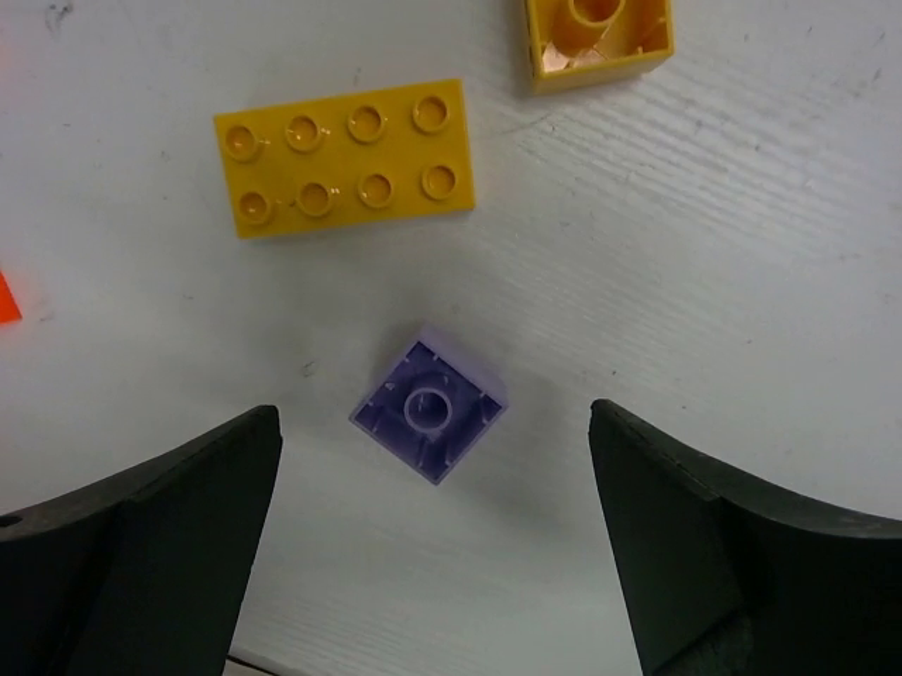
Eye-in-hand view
For the orange-yellow lego @ column 374, row 155, the width is 3 centimeters.
Based on the photo, the length of the orange-yellow lego @ column 374, row 155 is estimated at 6 centimeters.
